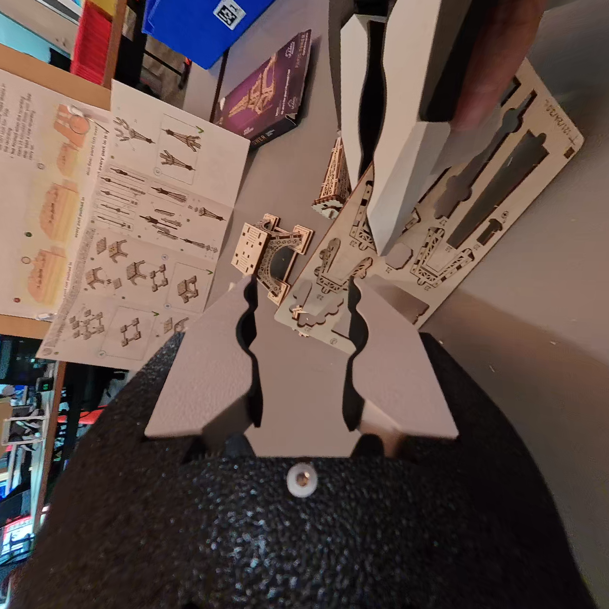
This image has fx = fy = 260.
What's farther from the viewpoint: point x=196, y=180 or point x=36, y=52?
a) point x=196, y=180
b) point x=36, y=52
b
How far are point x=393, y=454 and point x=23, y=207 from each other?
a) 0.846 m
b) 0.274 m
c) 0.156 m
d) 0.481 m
d
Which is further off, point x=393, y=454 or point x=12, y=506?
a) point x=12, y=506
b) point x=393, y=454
a
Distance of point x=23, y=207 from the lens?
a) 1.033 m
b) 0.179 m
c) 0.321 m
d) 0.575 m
c
